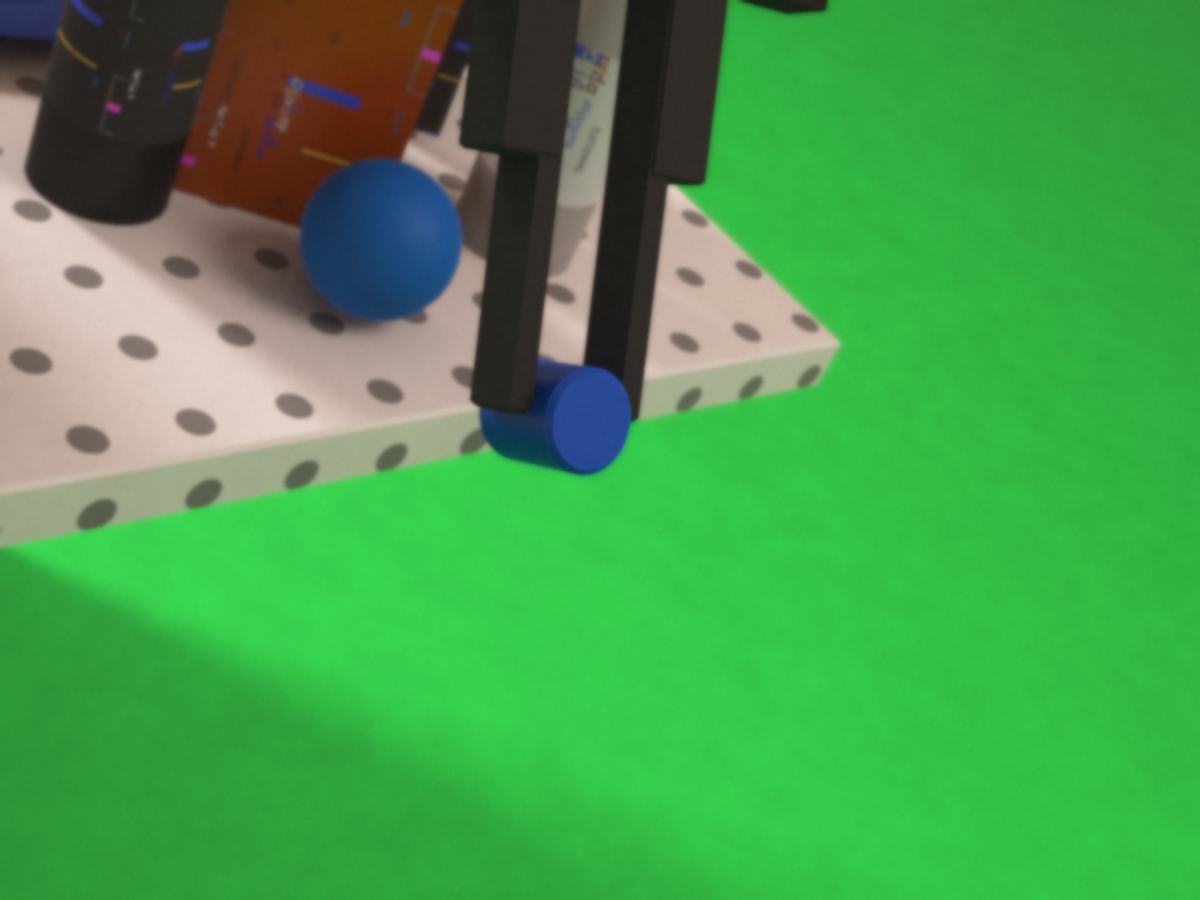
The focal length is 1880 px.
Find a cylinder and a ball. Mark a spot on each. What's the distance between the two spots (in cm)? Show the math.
Cylinder: pixel (564, 421), depth ≈ 43.3 cm
Ball: pixel (380, 240), depth ≈ 74.0 cm
Difference in the image plane ≈ 10.9 cm
Depth difference = 74.0 - 43.3 = 30.7 cm
Distance = √(difference in the image plane² + depth difference²) = √(10.9² + 30.7²) = 32.6 cm
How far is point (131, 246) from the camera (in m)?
0.76
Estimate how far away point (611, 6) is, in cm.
78.5
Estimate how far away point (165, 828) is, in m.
1.55
